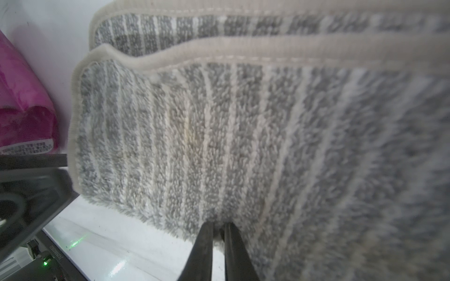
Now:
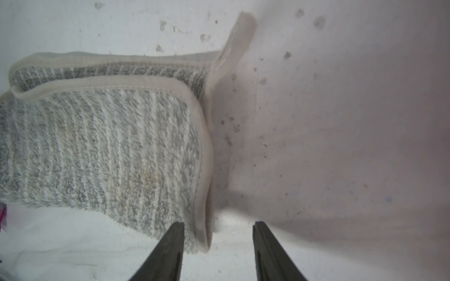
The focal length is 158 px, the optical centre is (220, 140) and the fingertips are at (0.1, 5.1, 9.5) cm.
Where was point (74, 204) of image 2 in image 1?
[180, 234]
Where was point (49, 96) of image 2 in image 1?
[180, 68]
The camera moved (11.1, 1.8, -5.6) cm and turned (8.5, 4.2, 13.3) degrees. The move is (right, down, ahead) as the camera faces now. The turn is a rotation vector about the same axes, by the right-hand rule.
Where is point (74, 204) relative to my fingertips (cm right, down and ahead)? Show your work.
Match in image 1: (180, 234)
Lens distortion: small
Without the rotation = (180, 234) rotated by (-8.5, -4.2, -13.3) degrees = (191, 280)
Disparity in x = 191 - 74 = 117 px
Pixels from centre = 191 - 220 = -29 px
Depth = (focal length * move right - pixels from centre * move ahead) / disparity = (158 * 11.1 - (-29) * (-5.6)) / 117 = (1753.8 - 162.4) / 117 = 1591.4 / 117 = 13.6 cm
Right of the camera: about -12.7 cm
Down from the camera: about 5.1 cm
From the fingertips = (right, down, depth) - fingertips = (-12.7, 5.1, 13.6) - (0.1, 5.1, 9.5) = (-12.8, 0.0, 4.1) cm
Would the fingertips close on that exact spot? no
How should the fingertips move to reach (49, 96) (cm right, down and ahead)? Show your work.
Match in image 1: (180, 68)
Lens distortion: small
Without the rotation = (180, 68) rotated by (-8.5, -4.2, -13.3) degrees = (157, 105)
Disparity in x = 157 - 49 = 108 px
Pixels from centre = 157 - 220 = -63 px
Depth = (focal length * move right - pixels from centre * move ahead) / disparity = (158 * 11.1 - (-63) * (-5.6)) / 108 = (1753.8 - 352.8) / 108 = 1401 / 108 = 13.0 cm
Right of the camera: about -14.2 cm
Down from the camera: about -3.4 cm
From the fingertips = (right, down, depth) - fingertips = (-14.2, -3.4, 13.0) - (0.1, 5.1, 9.5) = (-14.3, -8.5, 3.5) cm
Would the fingertips close on that exact spot? no
